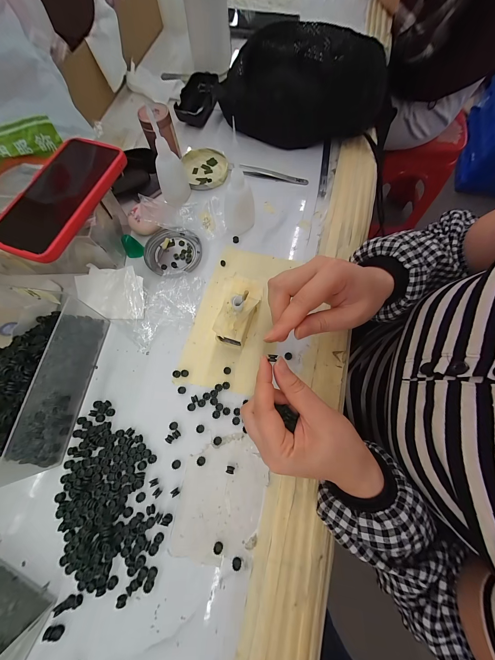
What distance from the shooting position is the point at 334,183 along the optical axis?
0.361m

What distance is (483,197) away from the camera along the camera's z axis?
1296 mm

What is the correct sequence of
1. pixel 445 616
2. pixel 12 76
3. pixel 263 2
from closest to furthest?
pixel 445 616, pixel 12 76, pixel 263 2

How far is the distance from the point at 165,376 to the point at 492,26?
3.540 feet

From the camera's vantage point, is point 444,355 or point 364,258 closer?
point 444,355

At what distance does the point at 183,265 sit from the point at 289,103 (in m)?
0.302

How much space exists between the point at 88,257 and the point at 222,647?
424mm

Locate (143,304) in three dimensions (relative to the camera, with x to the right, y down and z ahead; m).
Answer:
(-0.131, -0.031, 0.285)

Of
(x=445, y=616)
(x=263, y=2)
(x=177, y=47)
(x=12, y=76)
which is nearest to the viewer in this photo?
(x=445, y=616)

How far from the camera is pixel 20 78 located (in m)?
0.298

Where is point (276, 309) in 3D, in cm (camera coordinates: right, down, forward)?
(2.5, -1.8, 20.1)

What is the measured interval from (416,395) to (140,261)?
370mm

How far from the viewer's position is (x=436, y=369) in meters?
0.201

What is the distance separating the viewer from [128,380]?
10.63 inches

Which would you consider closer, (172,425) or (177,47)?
(172,425)

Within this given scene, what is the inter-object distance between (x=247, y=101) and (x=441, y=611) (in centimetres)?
62.8

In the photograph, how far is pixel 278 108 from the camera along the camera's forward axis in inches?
14.33

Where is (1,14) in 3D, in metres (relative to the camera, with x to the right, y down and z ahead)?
(-0.289, -0.369, 0.281)

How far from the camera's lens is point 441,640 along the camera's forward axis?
17.9 centimetres

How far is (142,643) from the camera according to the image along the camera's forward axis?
0.191 meters

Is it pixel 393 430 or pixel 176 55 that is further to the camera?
pixel 176 55

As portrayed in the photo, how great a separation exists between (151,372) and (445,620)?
1.185 feet

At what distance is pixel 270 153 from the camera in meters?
0.402
